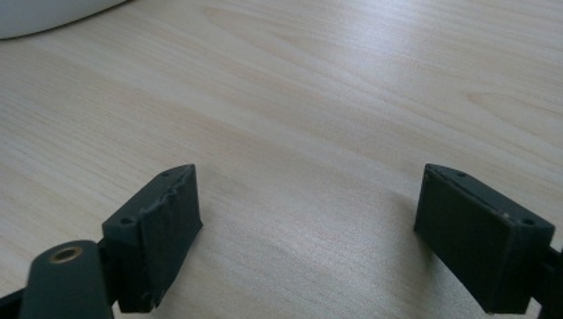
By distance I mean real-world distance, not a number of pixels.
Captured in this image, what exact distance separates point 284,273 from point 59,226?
83mm

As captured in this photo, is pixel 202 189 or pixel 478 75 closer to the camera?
pixel 202 189

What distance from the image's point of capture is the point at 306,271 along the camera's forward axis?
96 millimetres

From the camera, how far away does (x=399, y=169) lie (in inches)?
4.50

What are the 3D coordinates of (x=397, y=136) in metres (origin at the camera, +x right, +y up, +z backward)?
(0.049, 0.010, -0.122)

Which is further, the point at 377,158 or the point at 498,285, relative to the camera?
the point at 377,158

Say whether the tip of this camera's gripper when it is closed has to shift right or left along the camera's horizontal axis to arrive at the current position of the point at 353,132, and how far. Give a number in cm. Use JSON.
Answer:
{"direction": "right", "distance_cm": 2.2}

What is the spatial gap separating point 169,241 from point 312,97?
88mm

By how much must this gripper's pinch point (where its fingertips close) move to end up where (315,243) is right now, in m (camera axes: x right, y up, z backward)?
(0.003, -0.023, 0.012)

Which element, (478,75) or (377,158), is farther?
(478,75)

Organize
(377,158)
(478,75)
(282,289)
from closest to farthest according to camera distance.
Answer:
(282,289) < (377,158) < (478,75)

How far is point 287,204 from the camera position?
108 millimetres

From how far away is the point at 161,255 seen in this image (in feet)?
0.220

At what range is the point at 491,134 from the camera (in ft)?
0.400

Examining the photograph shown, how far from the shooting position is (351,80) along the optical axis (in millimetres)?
137

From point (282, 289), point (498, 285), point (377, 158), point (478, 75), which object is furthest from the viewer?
point (478, 75)

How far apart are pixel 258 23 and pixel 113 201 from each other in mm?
114

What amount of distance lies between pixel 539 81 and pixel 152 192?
0.174m

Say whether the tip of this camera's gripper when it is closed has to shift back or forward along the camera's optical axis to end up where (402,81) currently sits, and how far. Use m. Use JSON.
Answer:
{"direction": "forward", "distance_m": 0.024}

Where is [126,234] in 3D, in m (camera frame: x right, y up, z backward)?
(-0.031, -0.015, -0.058)

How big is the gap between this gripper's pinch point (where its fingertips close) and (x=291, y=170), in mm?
5

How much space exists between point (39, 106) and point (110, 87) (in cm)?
3.2

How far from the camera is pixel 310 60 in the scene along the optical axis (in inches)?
5.62

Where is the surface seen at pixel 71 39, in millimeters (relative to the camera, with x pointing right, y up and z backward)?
(-111, 63, -151)

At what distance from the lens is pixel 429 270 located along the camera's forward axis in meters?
0.096

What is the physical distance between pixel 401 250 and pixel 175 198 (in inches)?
3.01

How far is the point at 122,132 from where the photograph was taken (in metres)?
0.123
